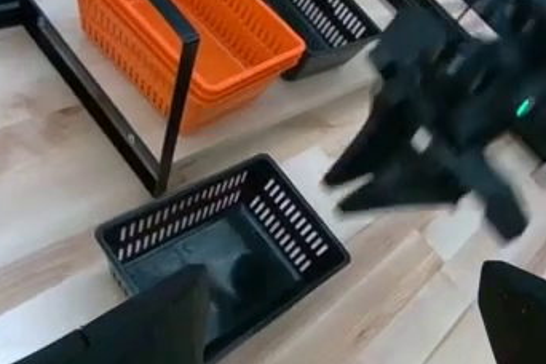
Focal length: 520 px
1. Is the orange basket at [251, 47] less than 29 centimeters from where the fingers end?
no
